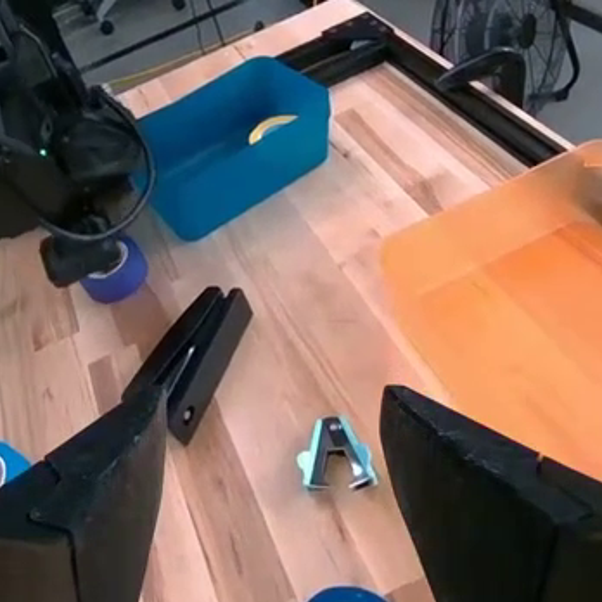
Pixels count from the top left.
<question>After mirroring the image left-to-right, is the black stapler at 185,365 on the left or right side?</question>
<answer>right</answer>
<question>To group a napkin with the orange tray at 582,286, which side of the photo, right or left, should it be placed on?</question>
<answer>right</answer>
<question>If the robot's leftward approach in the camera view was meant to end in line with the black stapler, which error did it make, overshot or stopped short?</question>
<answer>stopped short</answer>
